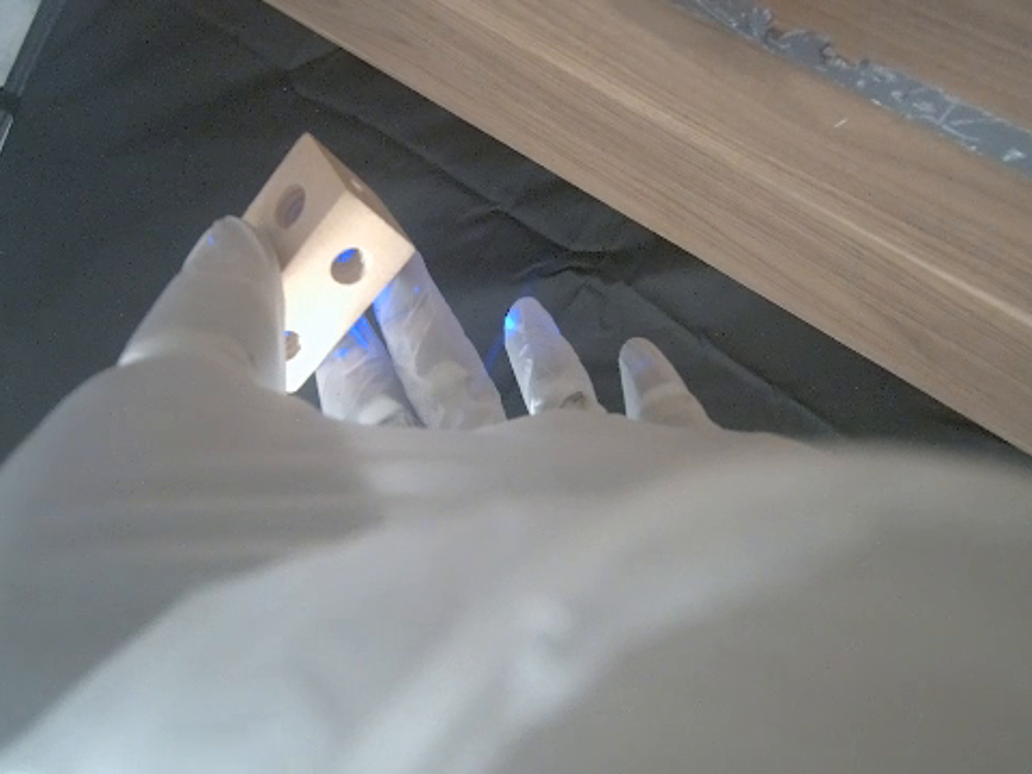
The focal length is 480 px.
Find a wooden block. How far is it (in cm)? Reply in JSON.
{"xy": [327, 256], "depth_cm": 11.6}
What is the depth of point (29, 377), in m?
0.64
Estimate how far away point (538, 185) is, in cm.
48.6
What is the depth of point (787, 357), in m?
0.45
